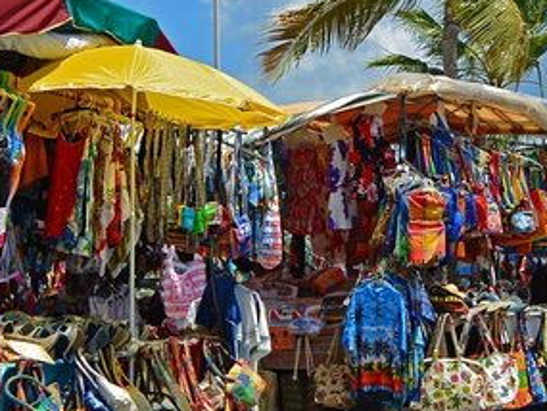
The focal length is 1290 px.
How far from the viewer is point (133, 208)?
877cm

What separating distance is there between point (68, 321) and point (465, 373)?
4711 millimetres

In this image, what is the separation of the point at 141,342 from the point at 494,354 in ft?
15.2

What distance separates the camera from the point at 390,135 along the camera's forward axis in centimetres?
1297

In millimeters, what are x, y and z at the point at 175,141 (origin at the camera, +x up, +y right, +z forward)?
(480, -730, 9611)

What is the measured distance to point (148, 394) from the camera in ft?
26.5

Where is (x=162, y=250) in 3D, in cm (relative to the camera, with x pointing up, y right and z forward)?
(-35, -86, 996)

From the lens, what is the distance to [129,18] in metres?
8.83

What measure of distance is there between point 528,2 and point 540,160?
1121cm

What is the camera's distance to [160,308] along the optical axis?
9.91 m

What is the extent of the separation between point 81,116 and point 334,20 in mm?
11216

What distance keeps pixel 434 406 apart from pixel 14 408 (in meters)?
5.21

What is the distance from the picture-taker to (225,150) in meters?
10.8

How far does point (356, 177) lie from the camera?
12.5 metres

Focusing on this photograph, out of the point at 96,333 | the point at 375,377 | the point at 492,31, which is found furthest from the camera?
the point at 492,31

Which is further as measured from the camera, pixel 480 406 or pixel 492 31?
pixel 492 31

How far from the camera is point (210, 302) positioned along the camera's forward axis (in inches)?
376

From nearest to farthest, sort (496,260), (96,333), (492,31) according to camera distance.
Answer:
(96,333)
(496,260)
(492,31)

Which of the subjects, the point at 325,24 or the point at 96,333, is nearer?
the point at 96,333

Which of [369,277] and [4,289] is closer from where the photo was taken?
[4,289]

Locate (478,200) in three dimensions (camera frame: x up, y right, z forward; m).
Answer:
(0.05, 1.96, 12.32)

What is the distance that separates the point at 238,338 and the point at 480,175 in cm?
430

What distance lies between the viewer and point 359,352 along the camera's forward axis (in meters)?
11.2
